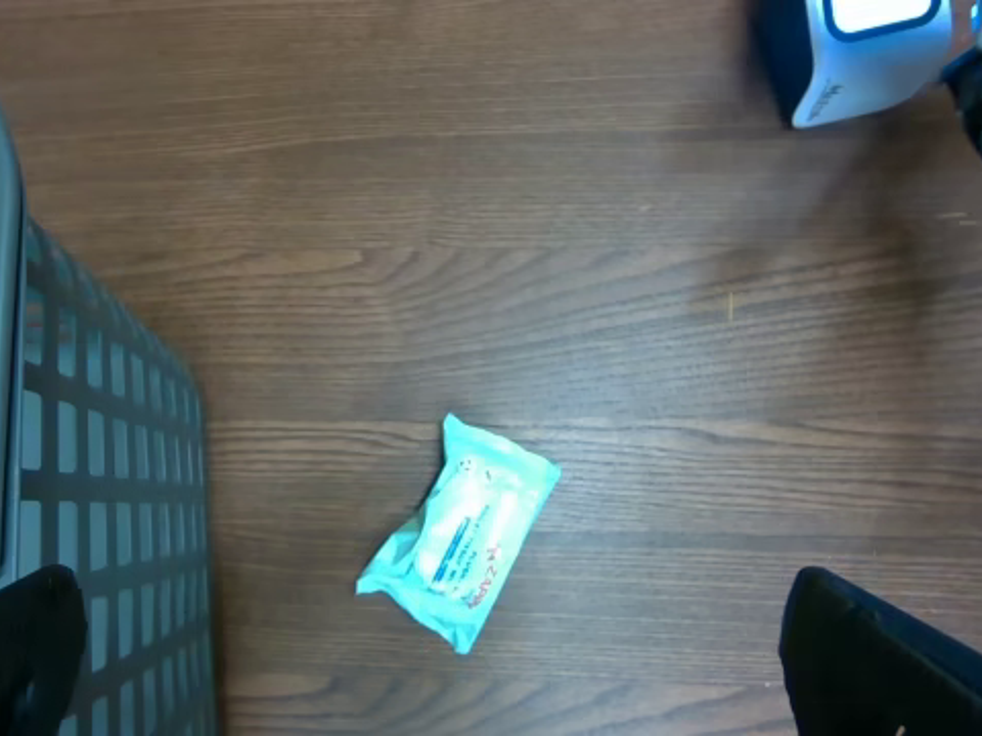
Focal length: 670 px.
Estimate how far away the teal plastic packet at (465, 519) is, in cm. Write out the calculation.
Real span ≈ 12.3 cm
Opposite edges: (413, 617), (508, 440)
Span in the image = √((508 - 413)² + (617 - 440)²) = 201 px
Depth = focal length · real span / span in the image = 670 · 12.3 / 201 = 41.0 cm
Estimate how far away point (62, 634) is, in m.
0.09
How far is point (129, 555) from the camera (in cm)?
28.8
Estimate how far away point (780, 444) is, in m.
0.43
